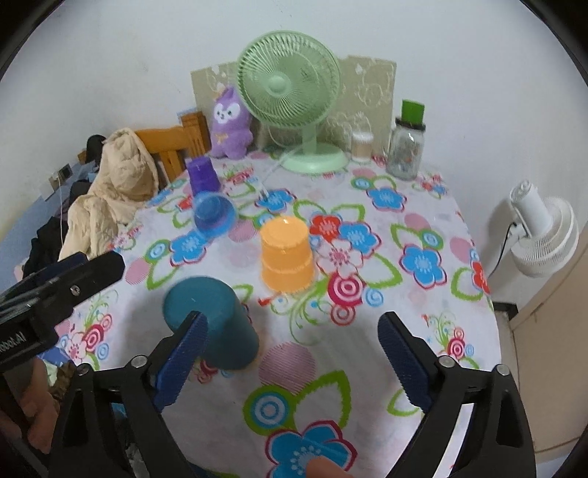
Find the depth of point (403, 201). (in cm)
40.9 cm

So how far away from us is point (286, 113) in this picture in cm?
37.8 cm

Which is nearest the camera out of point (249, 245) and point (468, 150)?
point (249, 245)

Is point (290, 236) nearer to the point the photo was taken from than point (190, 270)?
yes

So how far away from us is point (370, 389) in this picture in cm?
19.1 cm

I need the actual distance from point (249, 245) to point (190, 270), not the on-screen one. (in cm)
9.9 cm

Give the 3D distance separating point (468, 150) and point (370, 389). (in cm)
67.6 cm

